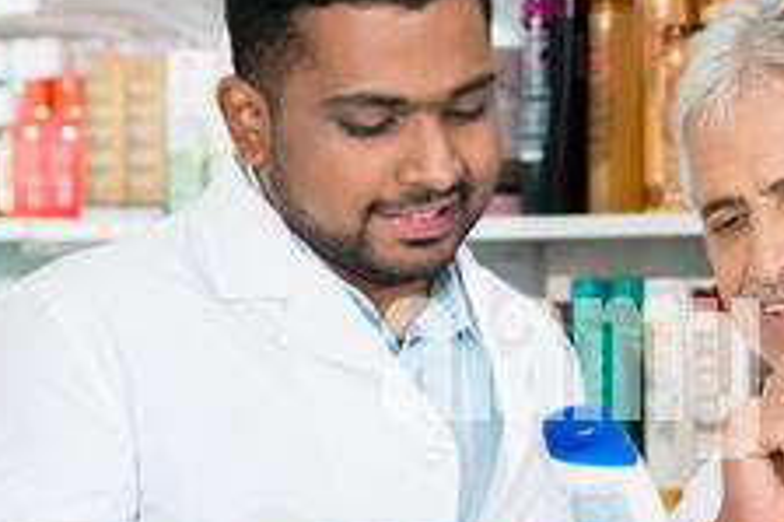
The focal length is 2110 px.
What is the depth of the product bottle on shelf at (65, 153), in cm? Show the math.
Opposite edges: (67, 73), (66, 217)
Real size ≈ 20.6 cm
Size in the image = √((67 - 66)² + (217 - 73)²) = 144 px
Distance = focal length × real size / size in the image = 2110 × 20.6 / 144 = 301.8 cm
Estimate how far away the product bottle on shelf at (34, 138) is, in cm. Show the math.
Opposite edges: (34, 77), (28, 217)
Real size ≈ 20.2 cm
Size in the image = √((34 - 28)² + (217 - 77)²) = 140 px
Distance = focal length × real size / size in the image = 2110 × 20.2 / 140 = 304.4 cm
